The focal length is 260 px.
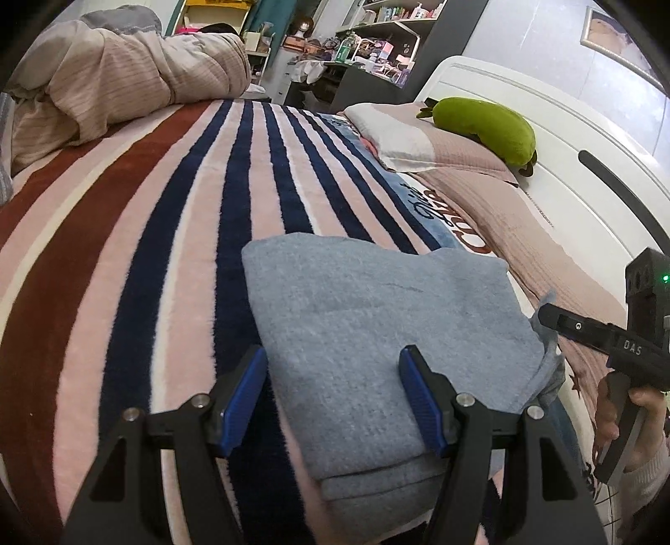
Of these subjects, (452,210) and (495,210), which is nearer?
(495,210)

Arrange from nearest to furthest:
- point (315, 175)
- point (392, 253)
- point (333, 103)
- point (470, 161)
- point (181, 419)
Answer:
point (181, 419) → point (392, 253) → point (315, 175) → point (470, 161) → point (333, 103)

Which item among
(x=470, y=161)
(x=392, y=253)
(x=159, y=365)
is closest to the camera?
(x=159, y=365)

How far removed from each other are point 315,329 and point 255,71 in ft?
8.593

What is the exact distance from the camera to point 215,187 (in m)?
0.266

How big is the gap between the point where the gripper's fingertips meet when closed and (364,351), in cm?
1.8

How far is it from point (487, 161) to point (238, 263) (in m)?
0.729

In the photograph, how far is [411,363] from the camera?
10.6 centimetres

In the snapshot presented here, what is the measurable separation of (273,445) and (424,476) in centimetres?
7.6

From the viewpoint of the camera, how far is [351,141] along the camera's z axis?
0.666m

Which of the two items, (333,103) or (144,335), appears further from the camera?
(333,103)

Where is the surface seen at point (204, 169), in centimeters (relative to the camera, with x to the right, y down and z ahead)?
(-17.0, -15.0, 28.8)

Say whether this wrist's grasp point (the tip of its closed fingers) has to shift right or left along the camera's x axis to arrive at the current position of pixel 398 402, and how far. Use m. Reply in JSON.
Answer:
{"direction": "right", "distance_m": 0.030}

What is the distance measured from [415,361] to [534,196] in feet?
2.919

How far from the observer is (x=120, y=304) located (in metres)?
0.128

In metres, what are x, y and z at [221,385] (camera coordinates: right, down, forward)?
(-0.042, 0.039, 0.086)

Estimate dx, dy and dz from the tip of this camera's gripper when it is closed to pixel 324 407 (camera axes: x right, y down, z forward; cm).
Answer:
(-0.3, 2.2, -2.3)

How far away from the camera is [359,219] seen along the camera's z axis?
1.069ft

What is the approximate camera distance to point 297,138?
0.524 meters

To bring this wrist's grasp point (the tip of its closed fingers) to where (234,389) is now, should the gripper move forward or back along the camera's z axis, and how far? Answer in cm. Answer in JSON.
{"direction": "back", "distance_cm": 4.7}

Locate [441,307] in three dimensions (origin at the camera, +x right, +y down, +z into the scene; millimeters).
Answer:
(81, 19, 180)

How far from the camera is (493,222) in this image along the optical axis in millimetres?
436

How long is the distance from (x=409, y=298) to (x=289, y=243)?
0.097m

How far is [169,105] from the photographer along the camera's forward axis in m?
0.460

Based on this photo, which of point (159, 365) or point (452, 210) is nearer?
point (159, 365)

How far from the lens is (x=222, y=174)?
11.64 inches

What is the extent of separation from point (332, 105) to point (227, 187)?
108.4cm
